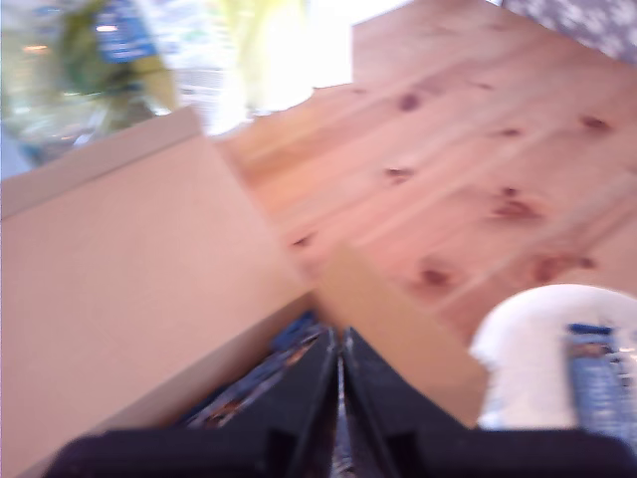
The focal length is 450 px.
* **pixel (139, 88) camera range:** 51.9 centimeters
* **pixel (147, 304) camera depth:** 29.2 centimeters
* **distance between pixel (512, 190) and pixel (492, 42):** 34.1 centimeters
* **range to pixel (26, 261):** 27.7 centimeters
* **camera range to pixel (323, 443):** 10.4 centimeters
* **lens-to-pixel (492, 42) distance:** 71.9 centimeters
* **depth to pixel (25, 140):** 48.8 centimeters
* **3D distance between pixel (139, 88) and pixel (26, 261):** 30.8 centimeters
